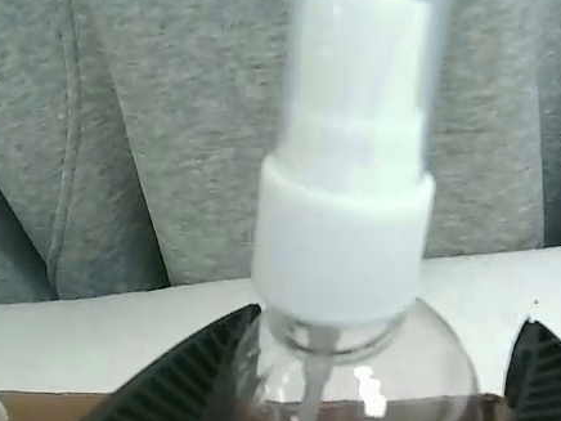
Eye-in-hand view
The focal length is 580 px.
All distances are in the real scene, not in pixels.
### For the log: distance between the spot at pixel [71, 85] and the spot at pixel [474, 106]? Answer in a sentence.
They're about 16.8 centimetres apart.

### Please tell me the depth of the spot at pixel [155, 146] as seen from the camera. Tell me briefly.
Roughly 23.9 centimetres from the viewpoint.

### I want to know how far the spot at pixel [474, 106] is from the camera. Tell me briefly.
Somewhere near 22.0 centimetres.

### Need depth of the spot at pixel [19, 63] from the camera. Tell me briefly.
Estimated at 25.4 centimetres.

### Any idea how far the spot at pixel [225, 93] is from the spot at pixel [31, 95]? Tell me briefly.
~9.5 centimetres

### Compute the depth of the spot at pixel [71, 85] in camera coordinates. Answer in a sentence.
I'd say 25.6 centimetres.

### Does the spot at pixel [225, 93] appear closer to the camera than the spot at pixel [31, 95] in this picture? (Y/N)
Y

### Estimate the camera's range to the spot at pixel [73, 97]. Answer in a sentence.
It's roughly 26.0 centimetres from the lens.

